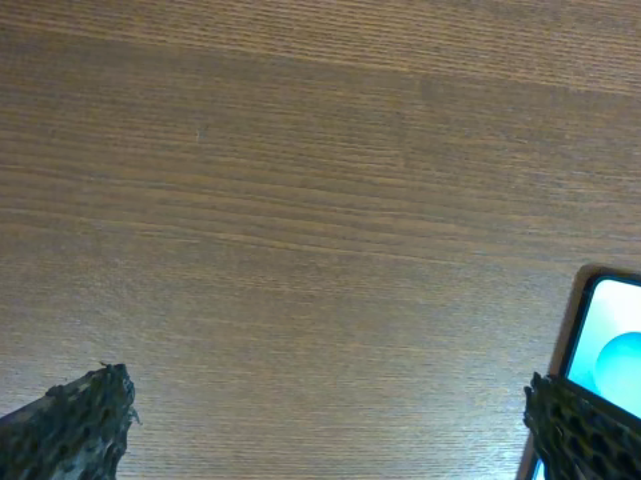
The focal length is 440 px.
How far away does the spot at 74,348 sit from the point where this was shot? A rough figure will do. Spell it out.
Twenty-five centimetres
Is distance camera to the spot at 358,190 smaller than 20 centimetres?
No
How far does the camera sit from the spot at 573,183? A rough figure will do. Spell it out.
Twenty-five centimetres
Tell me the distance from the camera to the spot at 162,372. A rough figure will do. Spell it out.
Twenty-six centimetres
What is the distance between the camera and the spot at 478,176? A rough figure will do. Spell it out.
Twenty-five centimetres
